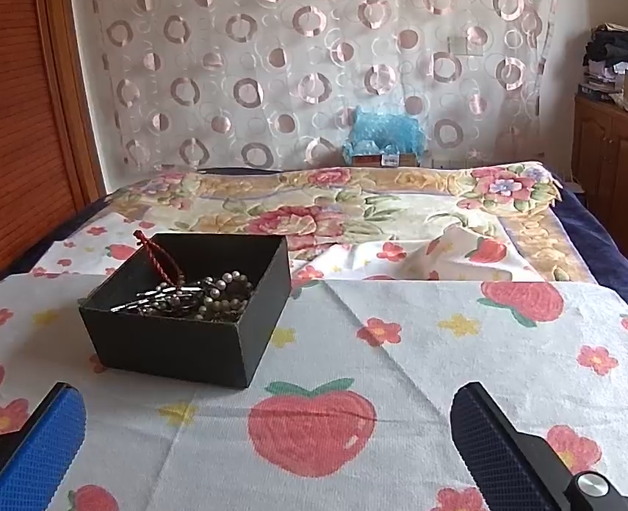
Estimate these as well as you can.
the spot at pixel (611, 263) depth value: 91.5 centimetres.
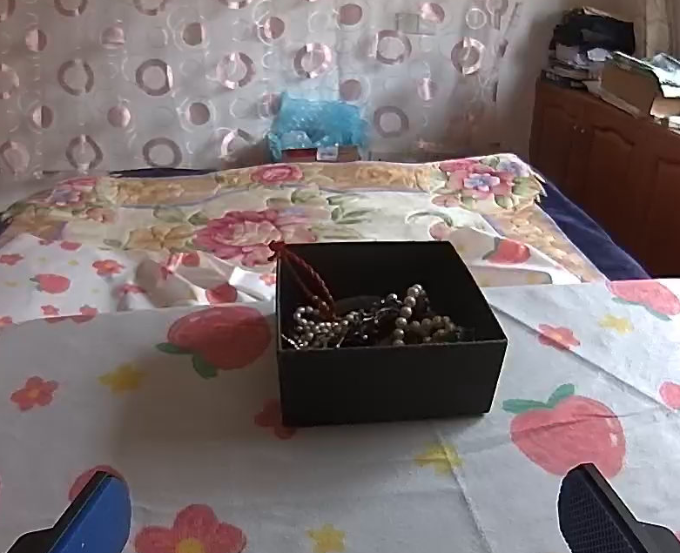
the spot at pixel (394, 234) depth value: 119.0 centimetres.
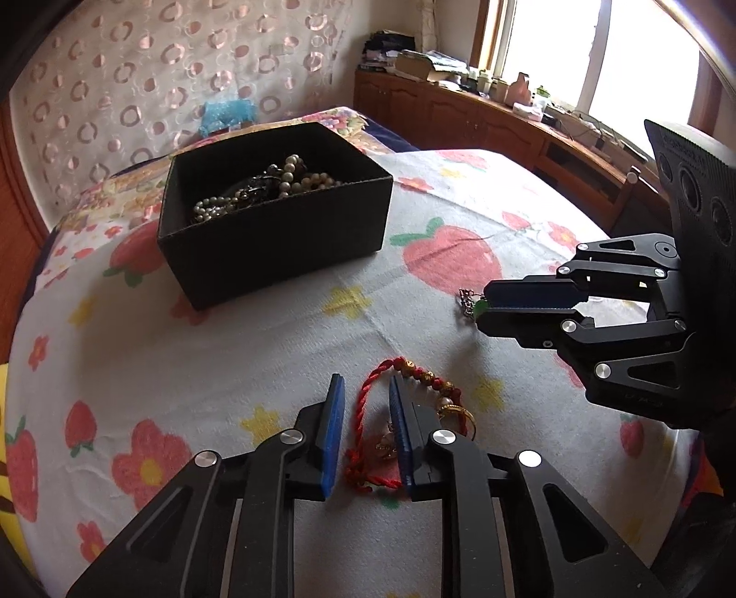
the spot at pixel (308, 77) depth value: 143.3 centimetres.
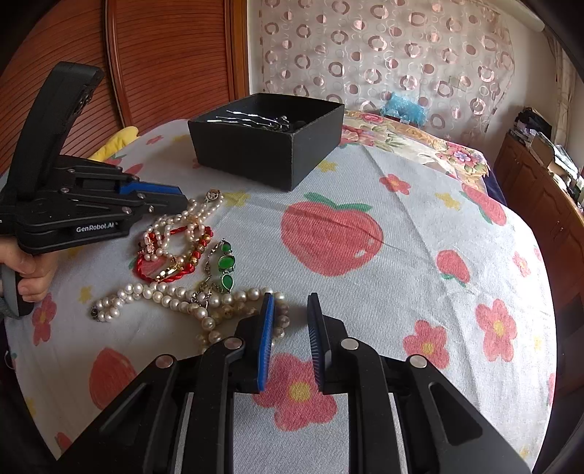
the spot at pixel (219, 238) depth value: 16.4 centimetres.
